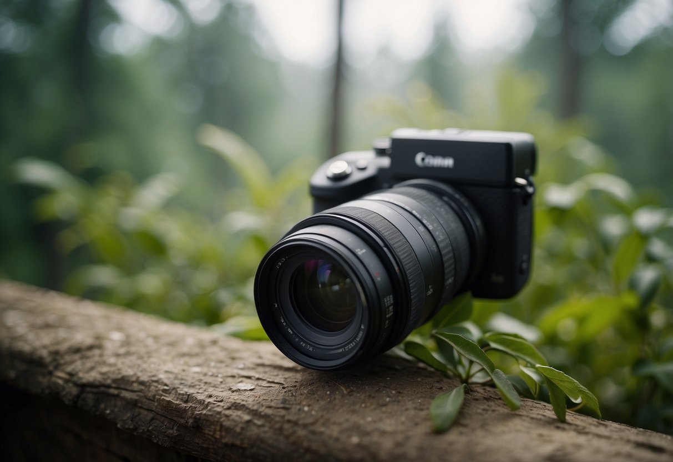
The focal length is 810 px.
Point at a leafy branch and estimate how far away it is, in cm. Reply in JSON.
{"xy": [479, 363], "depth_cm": 39.8}
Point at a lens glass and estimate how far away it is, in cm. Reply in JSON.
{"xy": [324, 295], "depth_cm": 41.8}
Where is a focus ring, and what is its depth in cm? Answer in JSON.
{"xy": [398, 251], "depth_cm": 39.9}
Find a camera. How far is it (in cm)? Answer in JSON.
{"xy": [398, 242], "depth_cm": 40.4}
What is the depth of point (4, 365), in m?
0.509
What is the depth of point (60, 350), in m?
0.496
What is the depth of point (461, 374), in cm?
43.8
